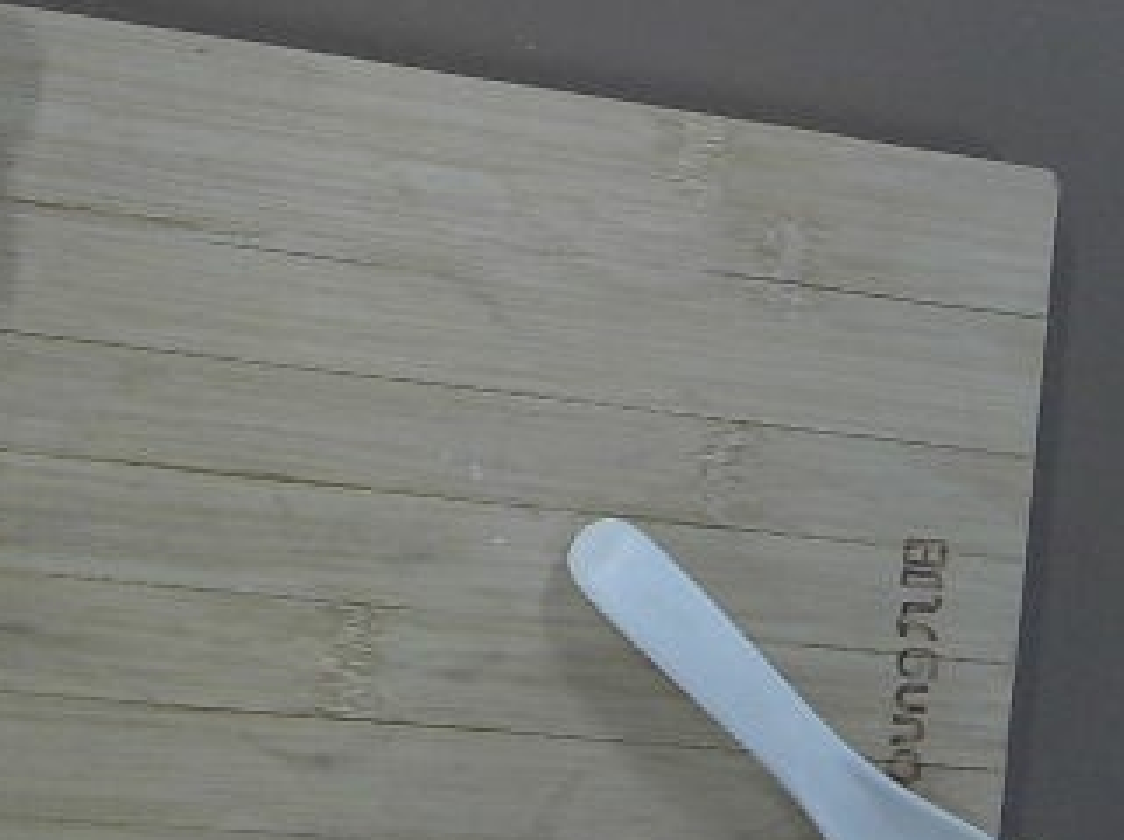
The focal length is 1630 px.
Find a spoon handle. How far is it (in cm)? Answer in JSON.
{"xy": [621, 568], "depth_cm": 33.0}
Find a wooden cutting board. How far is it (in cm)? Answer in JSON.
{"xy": [162, 698], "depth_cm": 31.9}
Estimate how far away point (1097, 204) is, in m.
0.383
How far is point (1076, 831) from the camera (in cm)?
36.5
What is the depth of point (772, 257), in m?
0.354
